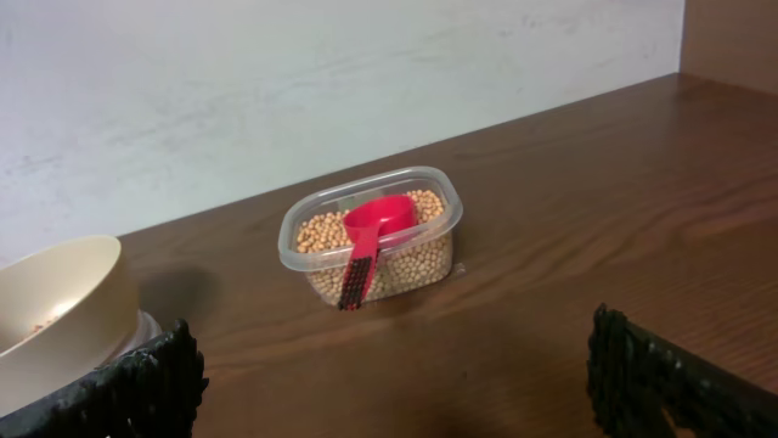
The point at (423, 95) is 76 millimetres above the table.
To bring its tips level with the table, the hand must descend 165 millimetres.
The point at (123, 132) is 149 millimetres above the table.
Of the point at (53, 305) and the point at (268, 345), the point at (268, 345) is lower.
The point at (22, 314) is 65 millimetres above the table.
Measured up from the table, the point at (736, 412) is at 180 millimetres.
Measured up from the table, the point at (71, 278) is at 76 millimetres.
